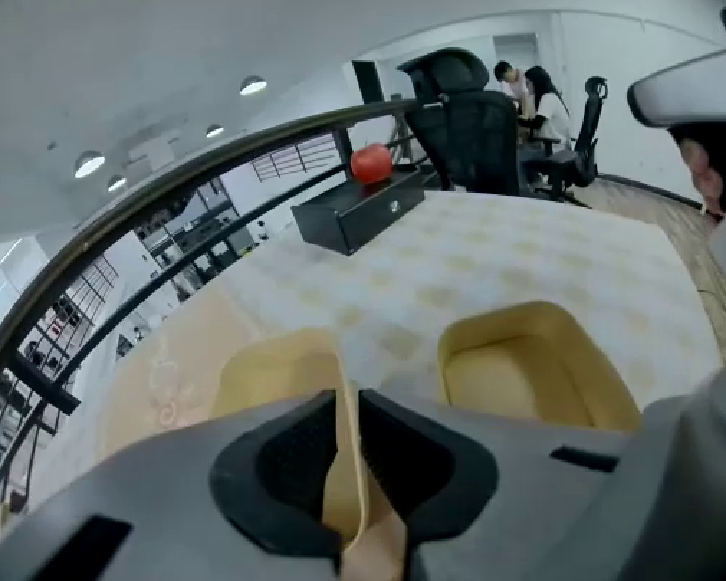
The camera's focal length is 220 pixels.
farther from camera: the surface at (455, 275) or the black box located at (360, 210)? The black box located at (360, 210) is farther.
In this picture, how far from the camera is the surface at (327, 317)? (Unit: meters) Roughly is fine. It's 0.26 m away.
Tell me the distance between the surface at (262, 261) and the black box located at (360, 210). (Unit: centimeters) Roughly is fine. Roughly 24 cm in a straight line.
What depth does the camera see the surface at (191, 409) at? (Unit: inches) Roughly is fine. Estimated at 8 in.
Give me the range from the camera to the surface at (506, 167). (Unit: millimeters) 647 mm from the camera.
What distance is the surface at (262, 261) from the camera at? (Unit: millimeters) Estimated at 425 mm.
